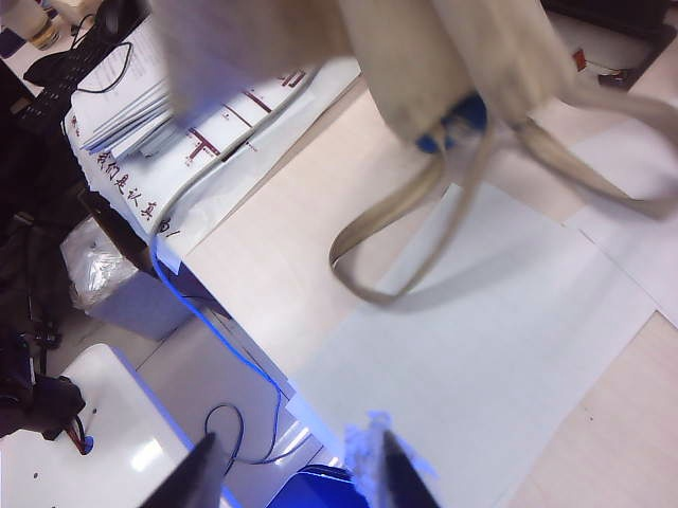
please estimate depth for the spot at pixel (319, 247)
22.0 inches
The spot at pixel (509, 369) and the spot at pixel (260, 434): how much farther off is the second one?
34.0 inches
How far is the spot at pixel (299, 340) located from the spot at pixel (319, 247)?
4.3 inches
